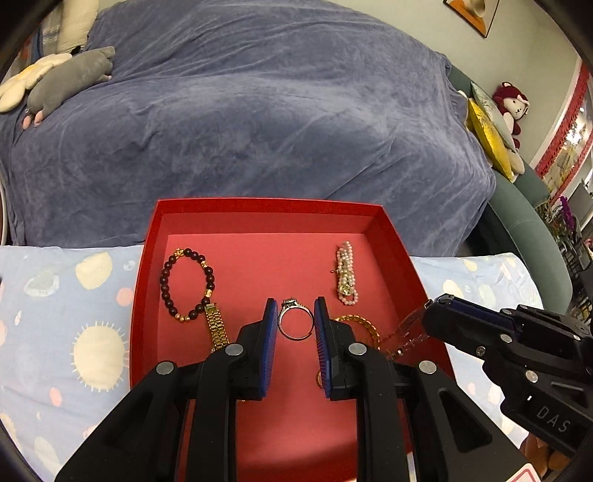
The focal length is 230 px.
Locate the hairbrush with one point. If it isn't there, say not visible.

not visible

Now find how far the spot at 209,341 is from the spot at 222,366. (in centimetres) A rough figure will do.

It's about 11 cm.

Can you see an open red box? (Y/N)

Y.

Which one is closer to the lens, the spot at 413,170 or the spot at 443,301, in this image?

Closer: the spot at 443,301

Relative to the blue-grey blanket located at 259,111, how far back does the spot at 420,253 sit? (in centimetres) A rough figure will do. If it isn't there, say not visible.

Roughly 32 cm.

